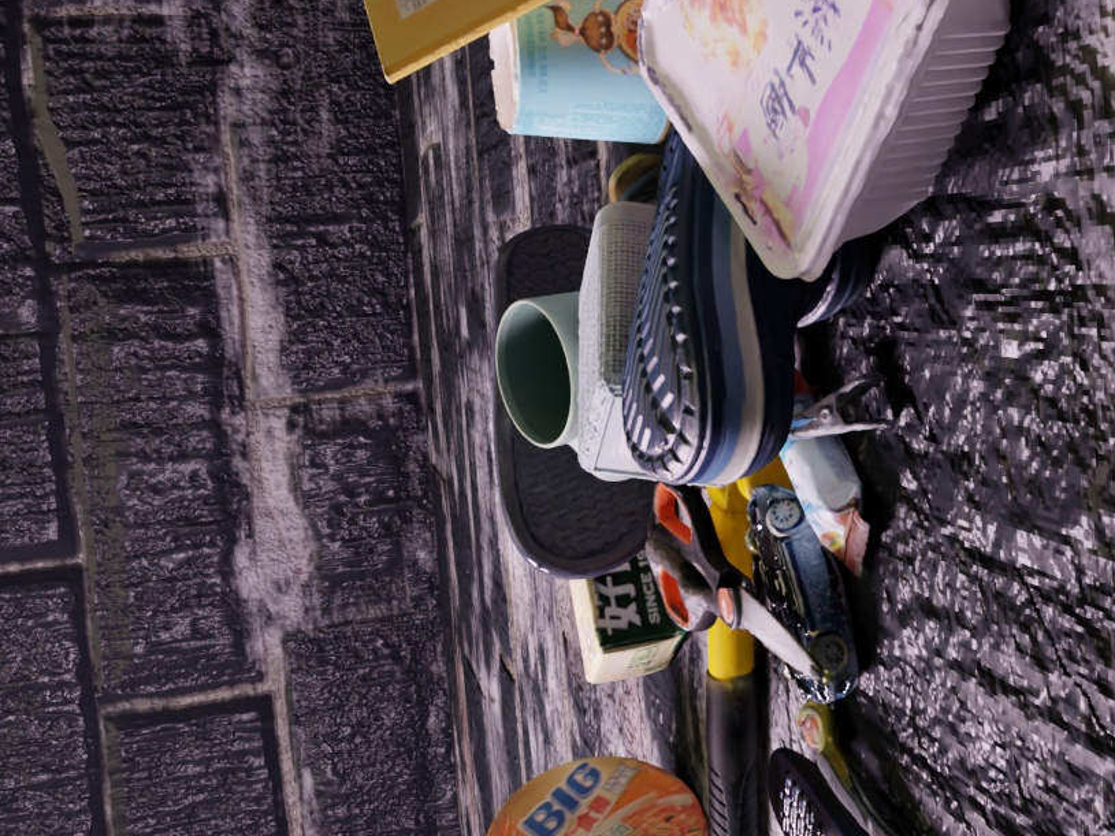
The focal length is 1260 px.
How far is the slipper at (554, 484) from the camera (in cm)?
81.9
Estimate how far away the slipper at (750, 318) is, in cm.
54.4
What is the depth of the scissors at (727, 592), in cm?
62.5
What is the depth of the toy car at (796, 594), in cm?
59.2
